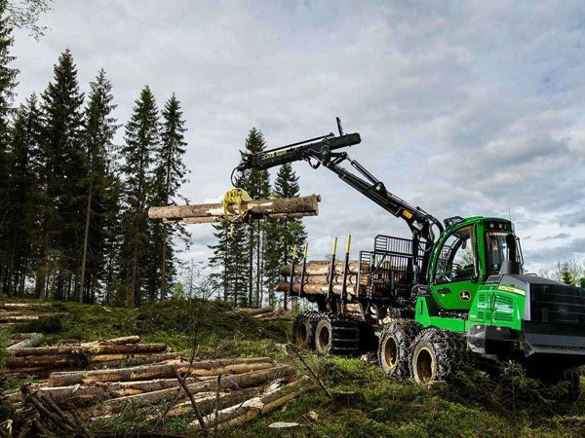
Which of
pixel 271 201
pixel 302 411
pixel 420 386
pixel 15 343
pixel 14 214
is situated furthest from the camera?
pixel 14 214

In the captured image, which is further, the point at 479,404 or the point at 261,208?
the point at 261,208

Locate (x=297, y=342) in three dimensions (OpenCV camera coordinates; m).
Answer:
(0.19, 4.03, 15.25)

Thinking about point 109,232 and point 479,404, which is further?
point 109,232

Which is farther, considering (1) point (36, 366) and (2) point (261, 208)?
(2) point (261, 208)

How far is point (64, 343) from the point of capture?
12.4 metres

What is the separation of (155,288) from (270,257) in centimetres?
929

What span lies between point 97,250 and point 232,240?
992 cm

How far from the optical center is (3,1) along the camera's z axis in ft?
36.2

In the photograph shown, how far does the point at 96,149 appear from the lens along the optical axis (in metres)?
29.8

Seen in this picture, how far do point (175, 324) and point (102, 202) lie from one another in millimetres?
21686

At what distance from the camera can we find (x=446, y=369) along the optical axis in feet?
27.0

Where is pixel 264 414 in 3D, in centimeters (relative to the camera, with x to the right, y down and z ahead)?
(-39, 279, 668)

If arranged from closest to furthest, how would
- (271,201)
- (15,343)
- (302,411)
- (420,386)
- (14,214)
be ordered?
(302,411) < (420,386) < (15,343) < (271,201) < (14,214)

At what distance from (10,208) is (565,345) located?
105 ft

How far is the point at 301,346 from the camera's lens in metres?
14.7

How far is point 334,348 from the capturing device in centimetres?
1313

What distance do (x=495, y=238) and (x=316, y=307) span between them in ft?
26.0

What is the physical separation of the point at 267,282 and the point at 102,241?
12.6 m

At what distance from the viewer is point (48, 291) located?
31466 millimetres

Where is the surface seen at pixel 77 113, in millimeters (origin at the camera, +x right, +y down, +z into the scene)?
(-13848, -6837, 30887)

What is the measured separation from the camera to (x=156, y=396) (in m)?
6.87

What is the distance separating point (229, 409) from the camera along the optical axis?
249 inches
